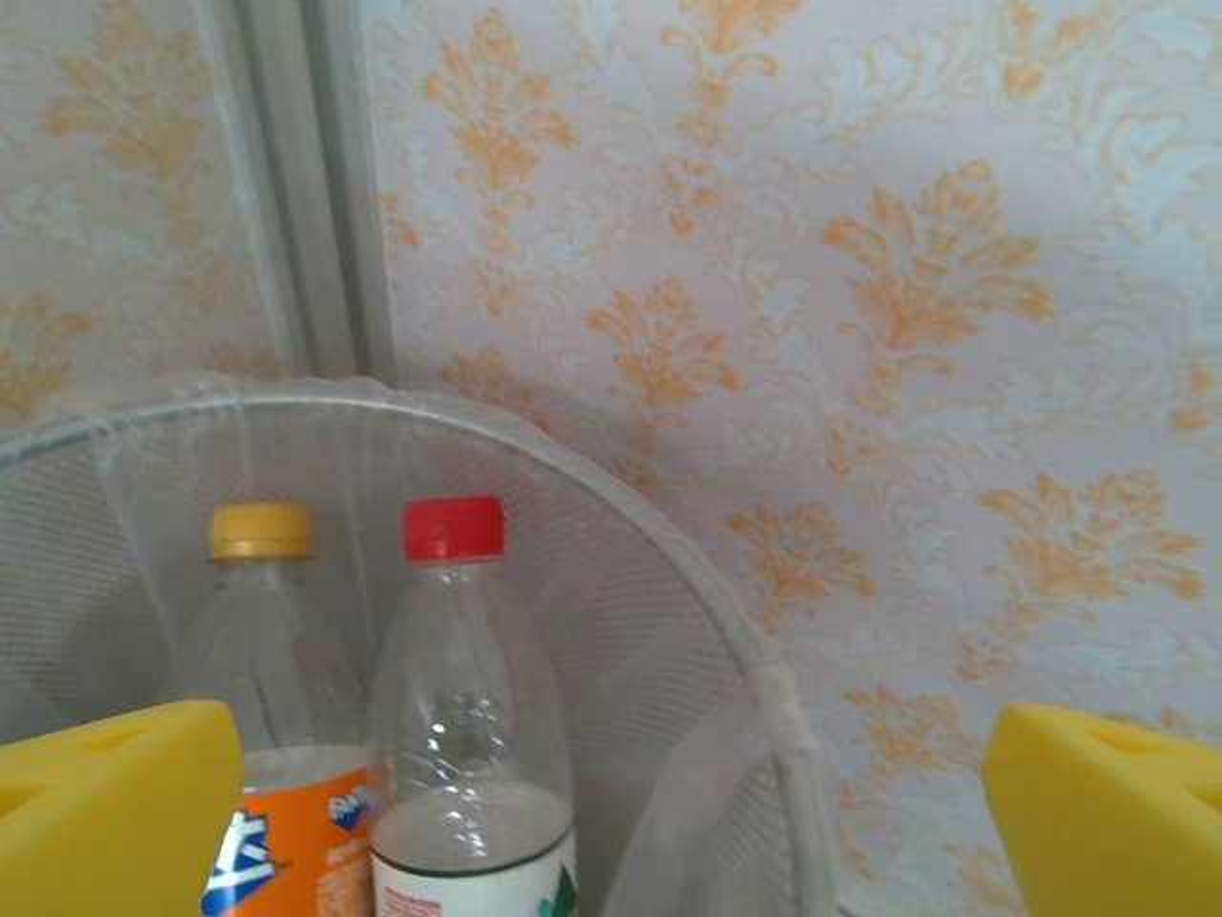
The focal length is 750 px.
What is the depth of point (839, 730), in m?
0.328
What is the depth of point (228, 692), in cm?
22.2
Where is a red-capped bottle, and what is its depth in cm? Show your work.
Location: (468, 726)
Endpoints: (373, 705), (560, 705)
Span in pixels = 560 - 373 = 187 px
True span: about 5.6 cm
Depth = focal length * true span / span in pixels = 750 * 5.6 / 187 = 22.5 cm
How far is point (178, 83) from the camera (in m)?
0.239
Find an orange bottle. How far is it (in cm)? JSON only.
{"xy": [277, 652], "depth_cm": 23.1}
